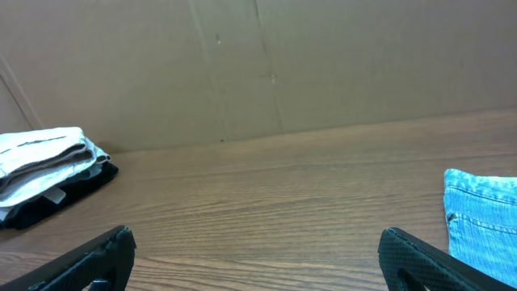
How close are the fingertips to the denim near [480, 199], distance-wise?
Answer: 34.7 cm.
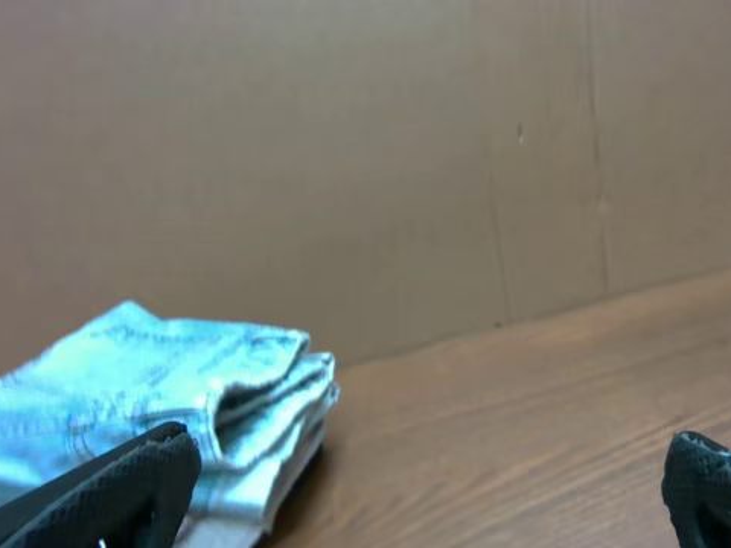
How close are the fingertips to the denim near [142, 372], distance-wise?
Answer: 38.6 cm.
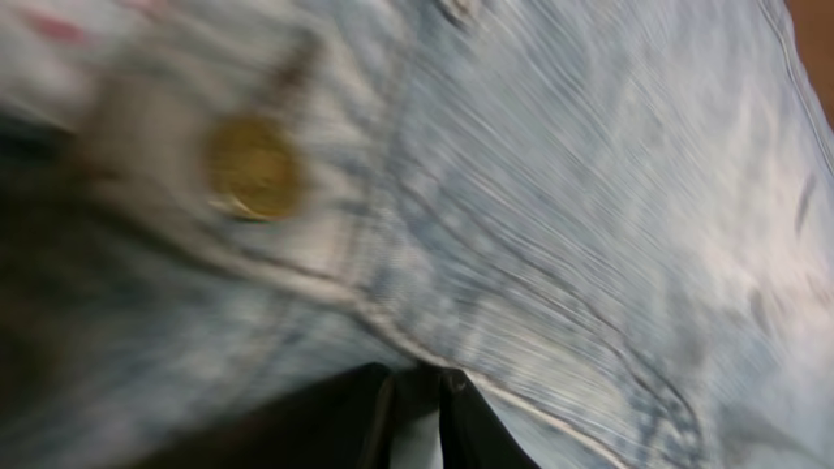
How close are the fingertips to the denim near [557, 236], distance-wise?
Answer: 7.1 cm.
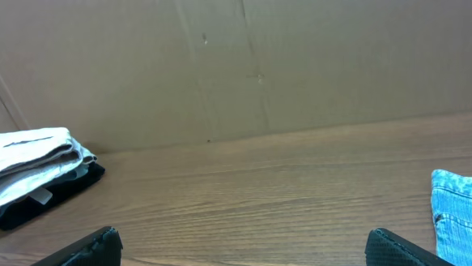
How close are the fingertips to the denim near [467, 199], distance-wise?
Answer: 34.6 cm.
